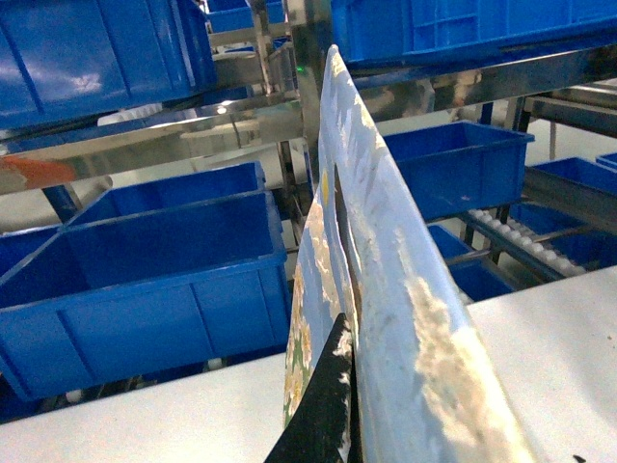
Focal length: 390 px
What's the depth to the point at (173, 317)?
58.1 cm.
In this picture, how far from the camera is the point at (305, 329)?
15.3 cm.
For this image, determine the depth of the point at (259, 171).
103.2 cm.
